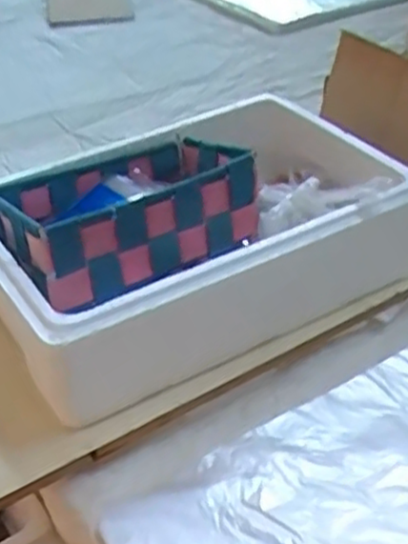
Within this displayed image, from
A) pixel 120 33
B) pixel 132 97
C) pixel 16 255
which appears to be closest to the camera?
pixel 16 255

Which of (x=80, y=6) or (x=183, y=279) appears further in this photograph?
(x=80, y=6)

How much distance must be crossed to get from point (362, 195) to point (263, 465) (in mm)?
204

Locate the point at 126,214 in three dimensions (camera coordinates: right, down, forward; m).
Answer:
(-0.054, -0.038, 0.515)

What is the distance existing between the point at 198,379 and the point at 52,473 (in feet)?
0.399

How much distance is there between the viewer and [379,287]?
585mm

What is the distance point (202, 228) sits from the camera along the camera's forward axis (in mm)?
556

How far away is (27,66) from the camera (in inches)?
39.07

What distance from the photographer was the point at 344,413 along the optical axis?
51.8cm

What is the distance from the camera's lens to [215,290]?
492mm

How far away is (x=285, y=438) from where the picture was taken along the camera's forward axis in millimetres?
496

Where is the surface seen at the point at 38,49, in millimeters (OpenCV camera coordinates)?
(-230, -306, 1055)

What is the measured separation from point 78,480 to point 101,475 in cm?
1.6

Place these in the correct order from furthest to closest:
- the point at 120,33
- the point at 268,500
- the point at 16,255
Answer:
the point at 120,33
the point at 16,255
the point at 268,500

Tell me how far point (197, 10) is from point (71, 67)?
0.830 feet

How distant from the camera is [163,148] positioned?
0.633 metres

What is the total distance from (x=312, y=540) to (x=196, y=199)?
0.252 metres

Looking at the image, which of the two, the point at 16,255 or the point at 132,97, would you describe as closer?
the point at 16,255

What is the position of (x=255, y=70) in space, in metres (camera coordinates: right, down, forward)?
(0.064, -0.251, 0.962)

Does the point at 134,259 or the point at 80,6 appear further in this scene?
the point at 80,6

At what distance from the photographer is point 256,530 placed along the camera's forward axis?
0.449 meters

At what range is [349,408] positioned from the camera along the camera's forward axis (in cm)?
52.1

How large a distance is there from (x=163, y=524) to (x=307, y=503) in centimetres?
9.4
